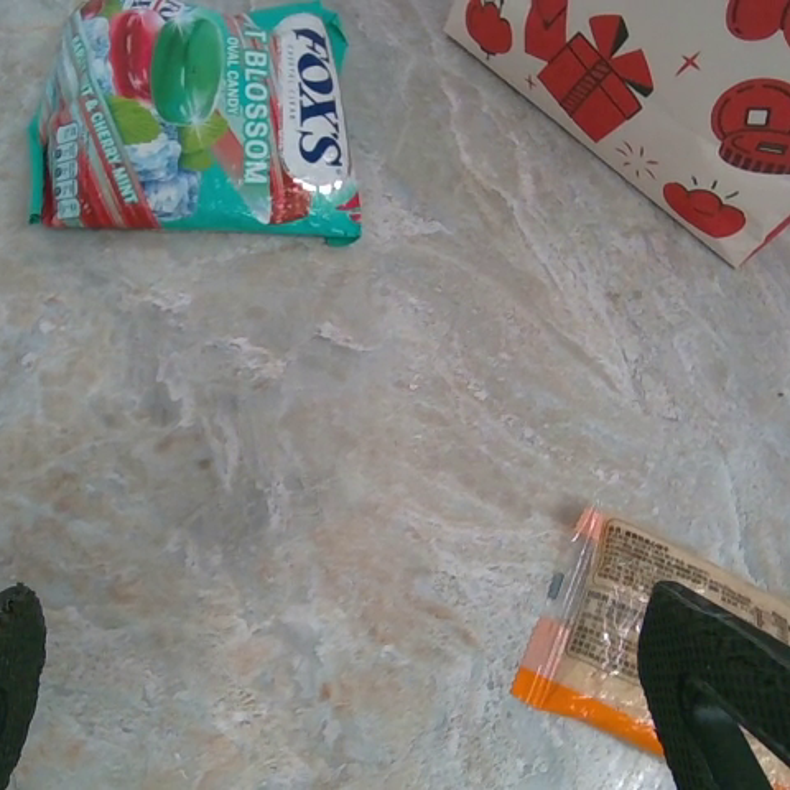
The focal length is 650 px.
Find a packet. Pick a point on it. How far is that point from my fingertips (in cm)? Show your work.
Where the fingertips would meet: at (342, 620), depth ≈ 9.6 cm
Packet: at (188, 116), depth ≈ 27.9 cm
Forward = object depth − fingertip depth = 27.9 − 9.6 = 18.3 cm
Right of the fingertips ≈ -6.4 cm
Down from the fingertips ≈ -15.5 cm
Straight-line distance = √(forward² + right² + down²) = √(18.3² + (-6.4)² + (-15.5)²) = 24.8 cm
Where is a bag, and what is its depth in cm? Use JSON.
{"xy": [721, 106], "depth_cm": 27.0}
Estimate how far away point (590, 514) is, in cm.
25.0
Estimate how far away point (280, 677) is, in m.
0.222
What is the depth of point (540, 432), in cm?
27.4
